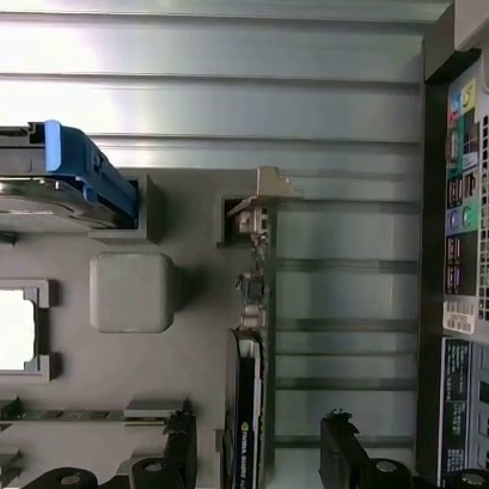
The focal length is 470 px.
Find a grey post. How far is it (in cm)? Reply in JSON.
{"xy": [129, 292], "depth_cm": 16.6}
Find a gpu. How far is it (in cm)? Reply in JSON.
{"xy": [245, 411], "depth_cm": 23.4}
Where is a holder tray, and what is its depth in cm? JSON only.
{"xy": [193, 359], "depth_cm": 30.9}
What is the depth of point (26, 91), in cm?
31.0
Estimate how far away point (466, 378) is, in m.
0.30
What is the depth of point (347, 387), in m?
0.32
